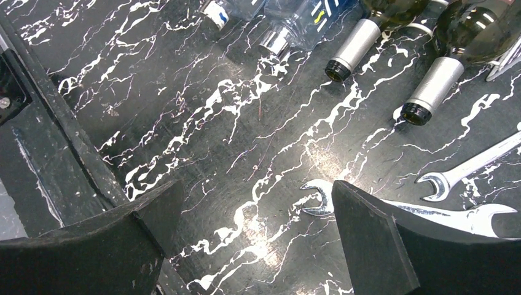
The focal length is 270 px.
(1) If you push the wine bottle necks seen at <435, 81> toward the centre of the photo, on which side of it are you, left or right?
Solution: Right
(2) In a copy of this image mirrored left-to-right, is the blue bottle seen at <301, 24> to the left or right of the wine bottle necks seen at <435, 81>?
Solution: Right
